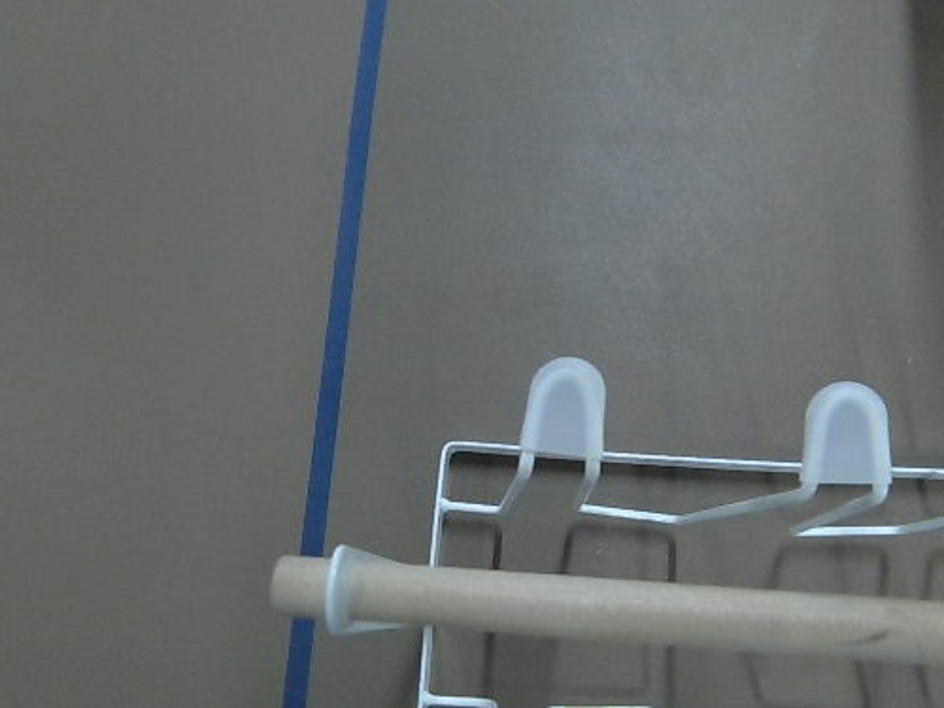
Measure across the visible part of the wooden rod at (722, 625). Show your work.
True size ≈ 1.3 cm
Opposite edges: (721, 648), (725, 588)
Size in the image = √((725 − 721)² + (648 − 588)²) = 60 px
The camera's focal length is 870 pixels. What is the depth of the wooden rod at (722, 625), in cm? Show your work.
Depth = focal length × true size ÷ size in the image = 870 × 1.3 ÷ 60 = 18.9 cm
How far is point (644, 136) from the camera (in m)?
0.400
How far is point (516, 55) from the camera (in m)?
0.413
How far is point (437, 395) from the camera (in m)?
0.382
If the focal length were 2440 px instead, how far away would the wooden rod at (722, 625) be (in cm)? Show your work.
Depth = focal length × true size ÷ size in the image = 2440 × 1.3 ÷ 60 = 52.9 cm
